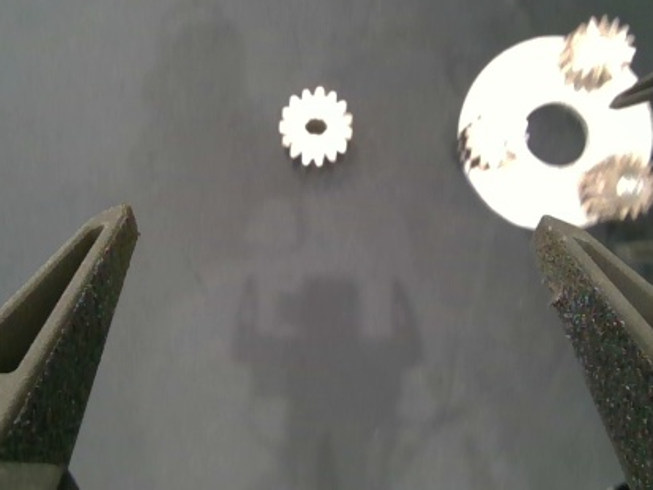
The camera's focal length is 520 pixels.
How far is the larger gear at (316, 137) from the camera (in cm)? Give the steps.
True span ≈ 5.6 cm
Opposite edges: (316, 89), (316, 165)
Span in pixels = 165 - 89 = 76 px
Depth = focal length × true span / span in pixels = 520 × 5.6 / 76 = 38.3 cm
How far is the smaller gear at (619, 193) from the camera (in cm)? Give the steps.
True span ≈ 4.7 cm
Opposite edges: (617, 155), (621, 220)
Span in pixels = √((621 - 617)² + (220 - 155)²) = 65 px
Depth = focal length × true span / span in pixels = 520 × 4.7 / 65 = 37.6 cm
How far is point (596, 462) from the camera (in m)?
0.373
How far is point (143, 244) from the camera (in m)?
0.379
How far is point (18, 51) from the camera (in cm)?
38.5
